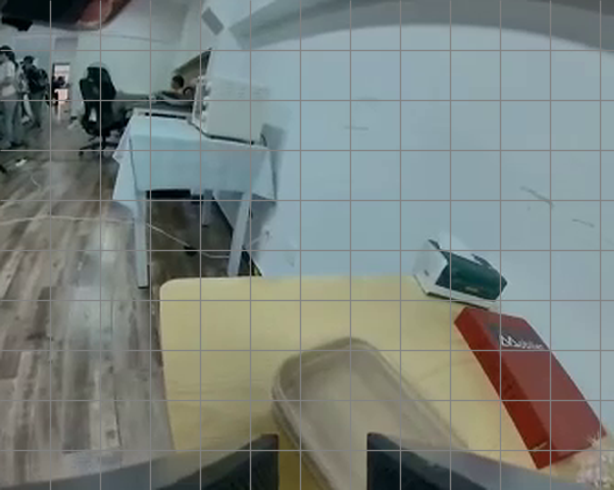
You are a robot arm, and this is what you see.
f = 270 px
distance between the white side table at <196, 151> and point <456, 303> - 43.9 inches
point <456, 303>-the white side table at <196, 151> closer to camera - point <456, 303>
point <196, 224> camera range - 83.0 inches
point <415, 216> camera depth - 27.8 inches
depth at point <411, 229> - 28.1 inches
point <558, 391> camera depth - 10.0 inches
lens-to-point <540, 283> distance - 16.9 inches
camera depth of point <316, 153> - 43.5 inches
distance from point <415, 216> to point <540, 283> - 13.9 inches
